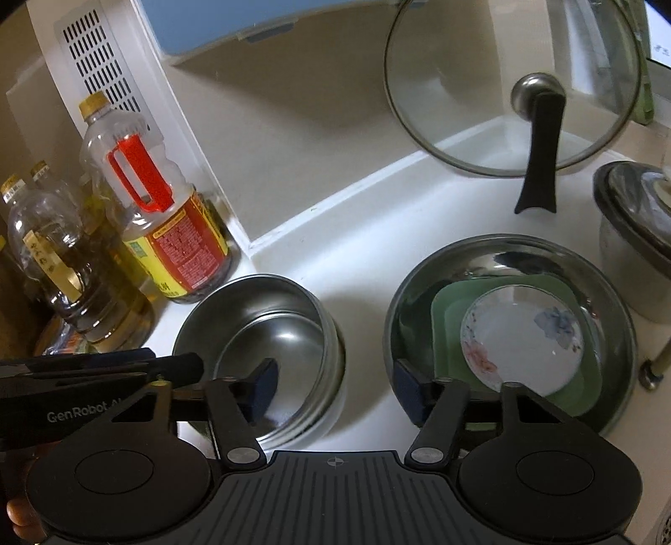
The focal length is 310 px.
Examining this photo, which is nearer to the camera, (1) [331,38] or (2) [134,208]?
(1) [331,38]

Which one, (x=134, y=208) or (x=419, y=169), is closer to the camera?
(x=134, y=208)

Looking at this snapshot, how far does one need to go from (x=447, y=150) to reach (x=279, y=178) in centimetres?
23.7

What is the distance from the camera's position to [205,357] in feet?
0.718

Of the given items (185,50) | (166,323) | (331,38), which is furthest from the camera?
(166,323)

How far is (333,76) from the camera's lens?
267 millimetres

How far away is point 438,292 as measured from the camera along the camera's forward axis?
264 millimetres

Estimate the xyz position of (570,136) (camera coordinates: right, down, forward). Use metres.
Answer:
(0.359, -0.229, 0.328)

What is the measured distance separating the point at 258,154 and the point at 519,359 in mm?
295

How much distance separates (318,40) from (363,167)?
0.519 ft

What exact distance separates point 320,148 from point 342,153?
1.12 inches

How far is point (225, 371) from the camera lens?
231 millimetres

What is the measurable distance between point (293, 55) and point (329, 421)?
31.0 centimetres

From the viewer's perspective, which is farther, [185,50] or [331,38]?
[331,38]

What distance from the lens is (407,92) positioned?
12.47 inches

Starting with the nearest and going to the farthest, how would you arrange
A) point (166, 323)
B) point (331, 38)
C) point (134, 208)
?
point (331, 38)
point (134, 208)
point (166, 323)

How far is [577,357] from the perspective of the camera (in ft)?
0.582

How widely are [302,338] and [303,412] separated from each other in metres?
0.082

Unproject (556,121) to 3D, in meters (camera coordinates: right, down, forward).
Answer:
(0.220, -0.164, 0.217)

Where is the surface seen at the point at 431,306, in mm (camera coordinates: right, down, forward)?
(84, 15, 259)

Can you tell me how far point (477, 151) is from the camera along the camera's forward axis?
0.403m

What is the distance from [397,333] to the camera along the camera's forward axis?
0.234 meters

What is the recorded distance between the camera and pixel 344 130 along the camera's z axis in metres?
0.310
